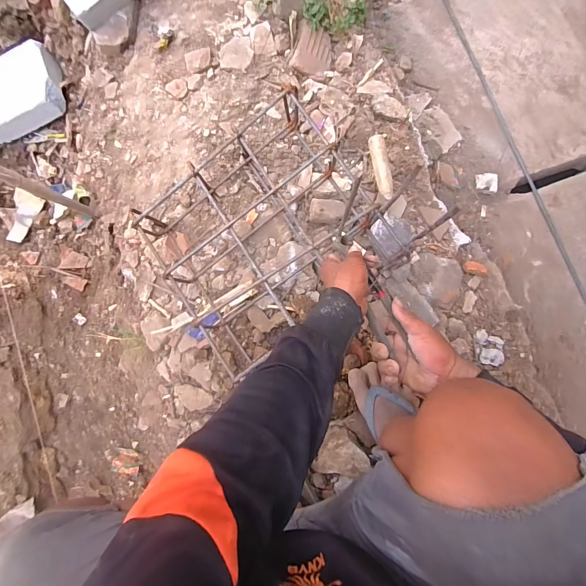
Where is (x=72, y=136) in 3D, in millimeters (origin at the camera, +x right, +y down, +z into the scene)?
(-686, -486, 1044)

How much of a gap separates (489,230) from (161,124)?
851mm

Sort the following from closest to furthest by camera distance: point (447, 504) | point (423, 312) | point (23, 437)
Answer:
1. point (447, 504)
2. point (423, 312)
3. point (23, 437)

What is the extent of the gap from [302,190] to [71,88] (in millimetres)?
909

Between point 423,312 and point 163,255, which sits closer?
point 423,312

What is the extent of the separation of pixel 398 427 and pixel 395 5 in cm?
115.0

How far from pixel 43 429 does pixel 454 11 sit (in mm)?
1638

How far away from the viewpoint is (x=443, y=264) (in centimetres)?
69.8

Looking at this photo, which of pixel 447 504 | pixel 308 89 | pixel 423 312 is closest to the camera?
pixel 447 504

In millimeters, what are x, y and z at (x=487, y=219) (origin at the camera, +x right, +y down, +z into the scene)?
(499, -189, 855)

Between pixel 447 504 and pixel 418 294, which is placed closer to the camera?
pixel 447 504

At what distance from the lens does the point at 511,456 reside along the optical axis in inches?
7.82

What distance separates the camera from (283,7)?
2.543 feet

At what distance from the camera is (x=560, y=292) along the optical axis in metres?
0.807

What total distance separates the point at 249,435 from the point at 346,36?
0.922m

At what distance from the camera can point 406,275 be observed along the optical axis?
70.9cm

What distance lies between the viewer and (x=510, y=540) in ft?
0.581

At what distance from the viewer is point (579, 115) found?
0.849 meters

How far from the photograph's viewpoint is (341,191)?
72.2 cm

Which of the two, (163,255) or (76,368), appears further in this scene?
(76,368)

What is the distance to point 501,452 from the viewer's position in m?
0.201

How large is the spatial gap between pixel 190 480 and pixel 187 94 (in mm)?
811

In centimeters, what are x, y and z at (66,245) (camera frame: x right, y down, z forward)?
(-72.8, -15.2, 107.6)
